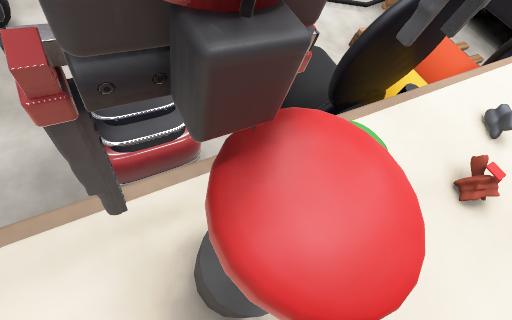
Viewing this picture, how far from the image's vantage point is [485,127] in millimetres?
544

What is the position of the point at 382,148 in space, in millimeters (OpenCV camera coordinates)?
(64, -6, 138)

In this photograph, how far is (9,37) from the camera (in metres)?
0.076

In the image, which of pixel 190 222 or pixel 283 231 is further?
pixel 190 222

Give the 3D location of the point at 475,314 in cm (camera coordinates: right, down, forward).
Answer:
(26.8, 18.9, 33.5)

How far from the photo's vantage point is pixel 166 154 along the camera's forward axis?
1106 mm

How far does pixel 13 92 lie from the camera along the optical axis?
1294mm

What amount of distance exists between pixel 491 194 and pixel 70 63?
534mm

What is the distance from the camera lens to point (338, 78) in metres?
0.934

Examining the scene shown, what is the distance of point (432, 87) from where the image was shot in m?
0.573

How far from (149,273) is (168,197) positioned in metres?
0.081

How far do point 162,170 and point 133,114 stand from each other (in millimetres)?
272

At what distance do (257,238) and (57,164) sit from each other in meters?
1.379

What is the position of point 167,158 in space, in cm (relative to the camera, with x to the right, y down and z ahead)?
(-36.3, -0.6, 112.1)

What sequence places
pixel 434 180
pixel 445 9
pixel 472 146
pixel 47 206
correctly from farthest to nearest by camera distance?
pixel 47 206 > pixel 445 9 > pixel 472 146 > pixel 434 180

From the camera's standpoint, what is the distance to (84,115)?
0.313ft

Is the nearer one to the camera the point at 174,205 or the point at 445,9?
the point at 174,205

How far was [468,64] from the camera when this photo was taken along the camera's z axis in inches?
67.62

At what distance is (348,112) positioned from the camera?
46.6cm

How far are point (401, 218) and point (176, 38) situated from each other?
0.110 meters

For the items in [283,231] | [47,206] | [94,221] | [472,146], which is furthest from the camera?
[47,206]

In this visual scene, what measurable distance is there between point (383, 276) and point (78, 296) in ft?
0.861

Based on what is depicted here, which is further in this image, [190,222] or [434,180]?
[434,180]
